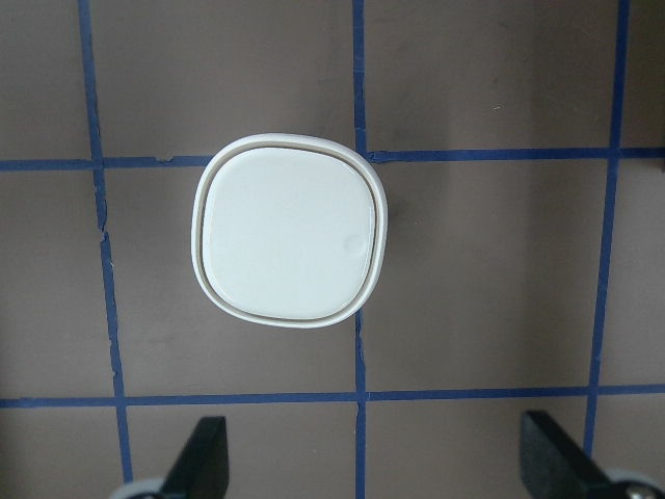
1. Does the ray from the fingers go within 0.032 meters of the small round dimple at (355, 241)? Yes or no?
No
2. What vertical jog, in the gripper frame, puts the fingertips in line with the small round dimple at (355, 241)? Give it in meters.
Move the gripper 0.049 meters up.
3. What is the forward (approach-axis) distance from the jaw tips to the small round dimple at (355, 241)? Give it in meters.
Roughly 0.164 meters ahead of the tips.
